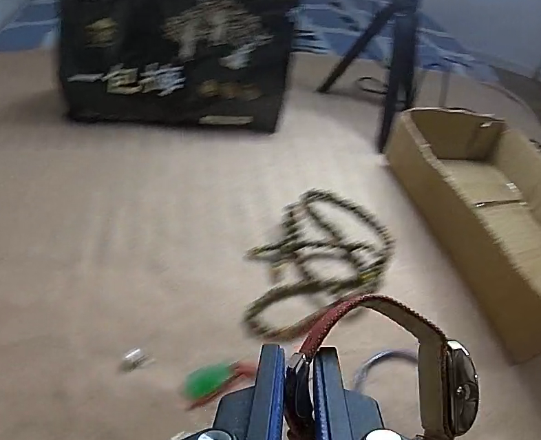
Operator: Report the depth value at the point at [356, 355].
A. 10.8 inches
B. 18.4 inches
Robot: A.
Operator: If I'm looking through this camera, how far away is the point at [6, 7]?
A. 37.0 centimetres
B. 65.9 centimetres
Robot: B.
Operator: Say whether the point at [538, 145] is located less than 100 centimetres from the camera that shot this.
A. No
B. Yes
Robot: B.
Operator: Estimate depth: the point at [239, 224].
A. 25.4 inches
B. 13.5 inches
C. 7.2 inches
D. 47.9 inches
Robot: B.
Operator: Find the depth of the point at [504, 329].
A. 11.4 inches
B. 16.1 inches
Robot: A.
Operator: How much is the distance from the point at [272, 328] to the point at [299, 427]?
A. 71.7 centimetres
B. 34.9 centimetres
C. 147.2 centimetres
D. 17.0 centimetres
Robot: D.
